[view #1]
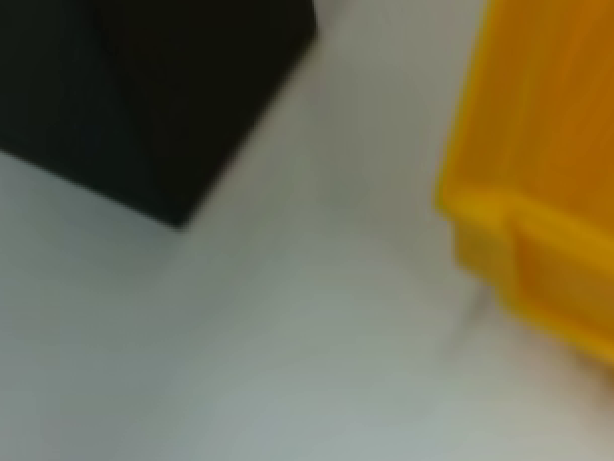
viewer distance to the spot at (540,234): 21.8 cm.
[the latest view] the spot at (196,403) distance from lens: 27.7 cm.
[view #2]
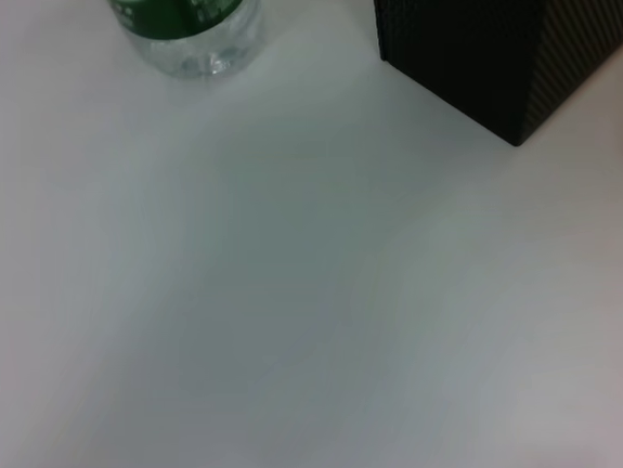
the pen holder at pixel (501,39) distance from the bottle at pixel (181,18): 11.8 cm.
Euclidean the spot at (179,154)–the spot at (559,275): 15.3 cm.
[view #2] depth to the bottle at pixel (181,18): 24.9 cm.
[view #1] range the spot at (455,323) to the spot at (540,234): 6.6 cm.
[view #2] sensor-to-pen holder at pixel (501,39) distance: 20.5 cm.
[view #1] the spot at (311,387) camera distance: 27.6 cm.
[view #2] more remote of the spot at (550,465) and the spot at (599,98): The spot at (599,98).
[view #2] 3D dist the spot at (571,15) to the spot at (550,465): 13.5 cm.
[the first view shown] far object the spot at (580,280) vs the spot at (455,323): The spot at (455,323).
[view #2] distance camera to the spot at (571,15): 19.9 cm.
